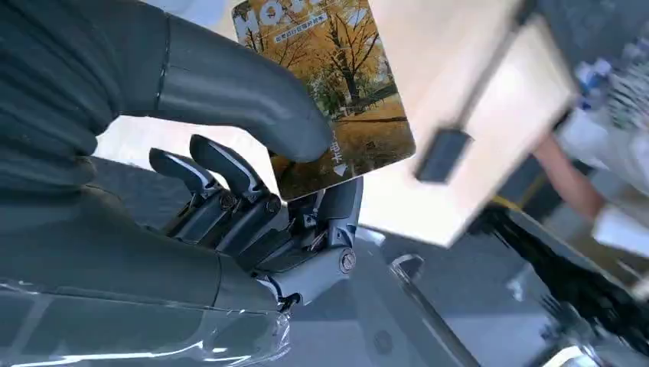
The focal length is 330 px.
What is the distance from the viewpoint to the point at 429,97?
0.357 meters

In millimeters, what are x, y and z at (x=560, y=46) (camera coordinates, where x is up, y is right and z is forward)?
(162, 273, 380)

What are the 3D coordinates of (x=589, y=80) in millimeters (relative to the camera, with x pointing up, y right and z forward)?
(145, 363, 450)

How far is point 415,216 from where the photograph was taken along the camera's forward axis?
0.481m

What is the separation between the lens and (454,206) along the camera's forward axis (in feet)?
1.670

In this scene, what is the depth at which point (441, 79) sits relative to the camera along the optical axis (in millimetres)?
351

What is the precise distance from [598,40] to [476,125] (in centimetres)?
17.4

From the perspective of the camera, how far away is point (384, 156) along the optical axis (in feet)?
0.392

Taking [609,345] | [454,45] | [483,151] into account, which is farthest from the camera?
[609,345]

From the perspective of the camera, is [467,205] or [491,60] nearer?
[491,60]

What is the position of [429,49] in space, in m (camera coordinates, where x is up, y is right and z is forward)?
(0.133, 0.102, 0.321)

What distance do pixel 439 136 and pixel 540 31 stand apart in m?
0.159

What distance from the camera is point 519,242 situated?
2.101m

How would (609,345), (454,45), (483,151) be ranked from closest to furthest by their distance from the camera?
(454,45), (483,151), (609,345)

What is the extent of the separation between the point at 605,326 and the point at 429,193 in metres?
1.735

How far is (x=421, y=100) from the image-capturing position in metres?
0.355

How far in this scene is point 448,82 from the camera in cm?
35.6

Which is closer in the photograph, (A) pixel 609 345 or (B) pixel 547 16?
(B) pixel 547 16

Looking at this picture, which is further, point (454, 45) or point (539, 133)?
point (539, 133)

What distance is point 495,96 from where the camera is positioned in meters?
0.404

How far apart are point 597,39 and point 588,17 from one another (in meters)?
0.046

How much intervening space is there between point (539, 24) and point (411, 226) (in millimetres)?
292

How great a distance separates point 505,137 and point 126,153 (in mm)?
459
